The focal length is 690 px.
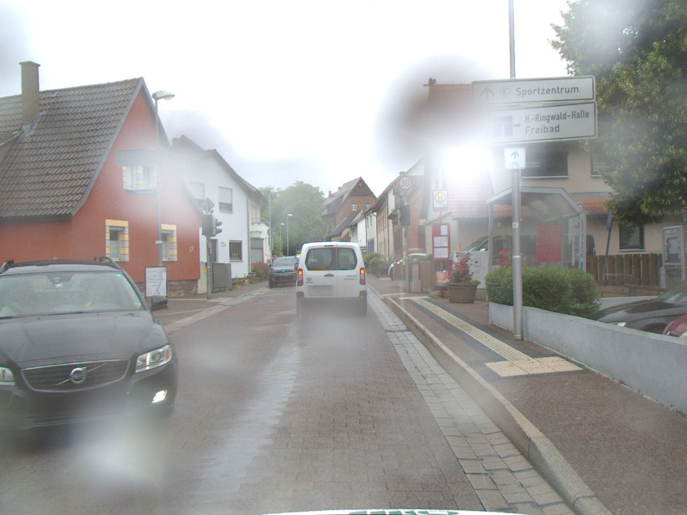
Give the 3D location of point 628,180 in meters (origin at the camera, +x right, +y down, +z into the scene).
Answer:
(5.83, -1.49, 13.99)

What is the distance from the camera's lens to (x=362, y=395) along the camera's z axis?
7.39 meters

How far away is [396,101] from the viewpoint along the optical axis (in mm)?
10185

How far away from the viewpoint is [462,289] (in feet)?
58.4

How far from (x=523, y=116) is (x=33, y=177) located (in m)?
20.3

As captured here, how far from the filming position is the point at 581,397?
6040 mm

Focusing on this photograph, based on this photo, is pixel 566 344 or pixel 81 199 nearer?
pixel 566 344

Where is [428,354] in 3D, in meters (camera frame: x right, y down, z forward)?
(1.29, 1.41, 10.52)

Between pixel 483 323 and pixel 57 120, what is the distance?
20606 mm

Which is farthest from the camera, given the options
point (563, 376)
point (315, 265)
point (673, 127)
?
point (315, 265)

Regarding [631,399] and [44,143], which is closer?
[631,399]

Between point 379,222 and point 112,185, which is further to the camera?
point 379,222

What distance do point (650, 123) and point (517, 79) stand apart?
4.90m

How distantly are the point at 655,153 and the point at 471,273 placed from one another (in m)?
7.93

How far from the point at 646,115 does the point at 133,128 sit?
62.3 ft

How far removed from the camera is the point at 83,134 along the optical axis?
84.2ft

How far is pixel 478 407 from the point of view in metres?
6.86

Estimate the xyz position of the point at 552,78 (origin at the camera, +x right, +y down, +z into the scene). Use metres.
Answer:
(3.00, -2.45, 9.84)

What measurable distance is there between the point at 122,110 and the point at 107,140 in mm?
1527

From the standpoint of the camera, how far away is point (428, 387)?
7.96 metres

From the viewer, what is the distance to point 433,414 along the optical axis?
6.80 m

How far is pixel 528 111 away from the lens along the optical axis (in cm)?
985

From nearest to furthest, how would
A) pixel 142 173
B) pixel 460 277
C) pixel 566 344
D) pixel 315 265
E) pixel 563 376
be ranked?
pixel 563 376 → pixel 566 344 → pixel 315 265 → pixel 460 277 → pixel 142 173
